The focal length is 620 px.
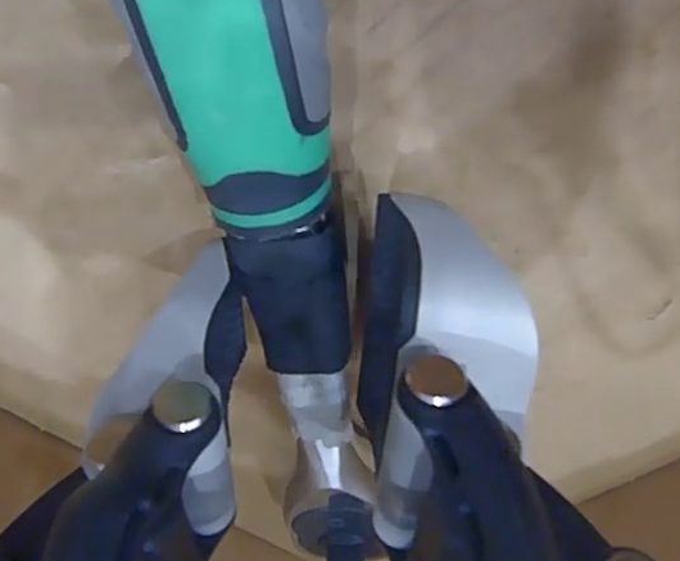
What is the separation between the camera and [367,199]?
0.136m

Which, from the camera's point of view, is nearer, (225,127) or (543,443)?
(225,127)

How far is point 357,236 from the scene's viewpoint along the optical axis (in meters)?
0.137

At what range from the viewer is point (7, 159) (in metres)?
0.127

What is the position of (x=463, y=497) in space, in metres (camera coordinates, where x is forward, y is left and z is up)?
(0.071, -0.014, -0.024)

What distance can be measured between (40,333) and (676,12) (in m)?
0.163

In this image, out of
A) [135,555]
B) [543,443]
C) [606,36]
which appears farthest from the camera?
[543,443]

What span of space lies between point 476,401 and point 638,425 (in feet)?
0.462

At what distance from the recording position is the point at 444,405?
0.256 ft

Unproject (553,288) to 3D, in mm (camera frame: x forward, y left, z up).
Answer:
(156, -54, -3)

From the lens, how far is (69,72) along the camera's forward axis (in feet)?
0.379

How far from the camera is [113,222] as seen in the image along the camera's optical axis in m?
0.140

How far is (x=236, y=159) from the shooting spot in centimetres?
9.4

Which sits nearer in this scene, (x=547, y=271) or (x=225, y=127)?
(x=225, y=127)

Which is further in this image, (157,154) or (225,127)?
(157,154)

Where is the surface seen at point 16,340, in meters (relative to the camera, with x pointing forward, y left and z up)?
(0.162, 0.084, -0.017)

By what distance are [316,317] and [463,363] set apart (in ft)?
0.088

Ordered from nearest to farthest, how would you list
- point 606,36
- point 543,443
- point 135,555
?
point 135,555 < point 606,36 < point 543,443

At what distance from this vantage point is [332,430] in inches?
4.61

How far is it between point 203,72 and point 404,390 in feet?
0.165

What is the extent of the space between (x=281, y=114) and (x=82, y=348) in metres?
0.106

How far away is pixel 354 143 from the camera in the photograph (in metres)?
0.128

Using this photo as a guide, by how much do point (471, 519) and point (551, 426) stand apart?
0.443 ft
